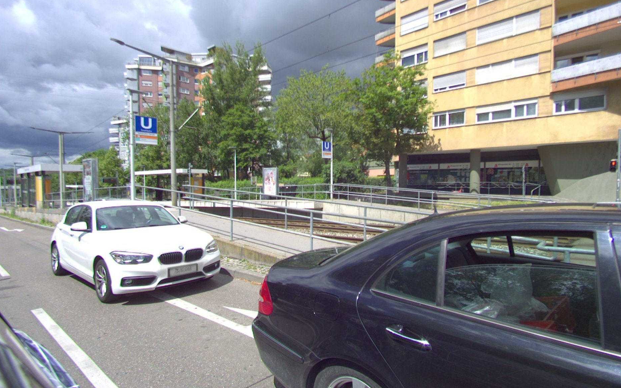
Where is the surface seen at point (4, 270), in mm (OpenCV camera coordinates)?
(-6364, 1554, 6940)

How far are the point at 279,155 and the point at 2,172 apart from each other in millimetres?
34744

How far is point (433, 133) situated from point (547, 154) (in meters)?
7.66

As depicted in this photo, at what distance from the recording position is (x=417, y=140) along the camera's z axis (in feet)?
84.6

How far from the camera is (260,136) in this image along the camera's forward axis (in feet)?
180

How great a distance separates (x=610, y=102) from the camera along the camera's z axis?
63.2ft

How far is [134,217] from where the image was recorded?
22.0 ft

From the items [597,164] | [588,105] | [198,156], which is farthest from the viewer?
[198,156]

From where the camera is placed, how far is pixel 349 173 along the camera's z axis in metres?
30.2

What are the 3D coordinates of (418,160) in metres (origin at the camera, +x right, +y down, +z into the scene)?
(10.09, -3.04, 31.20)

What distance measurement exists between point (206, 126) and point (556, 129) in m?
45.1

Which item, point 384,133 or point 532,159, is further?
point 532,159

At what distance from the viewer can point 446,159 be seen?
29.6 metres

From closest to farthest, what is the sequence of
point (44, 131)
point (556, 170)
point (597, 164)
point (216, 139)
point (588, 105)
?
1. point (597, 164)
2. point (556, 170)
3. point (588, 105)
4. point (44, 131)
5. point (216, 139)

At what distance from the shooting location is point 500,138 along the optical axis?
23.2m

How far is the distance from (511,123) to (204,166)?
43.6 m

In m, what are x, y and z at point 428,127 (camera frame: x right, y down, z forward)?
(9.44, -5.17, 26.76)

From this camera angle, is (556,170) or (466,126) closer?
(556,170)

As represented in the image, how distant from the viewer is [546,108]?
2137 centimetres

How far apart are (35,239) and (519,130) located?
26942 mm

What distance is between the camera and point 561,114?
68.1ft

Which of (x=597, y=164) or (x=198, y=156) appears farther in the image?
(x=198, y=156)

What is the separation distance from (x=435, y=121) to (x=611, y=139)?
1097 cm
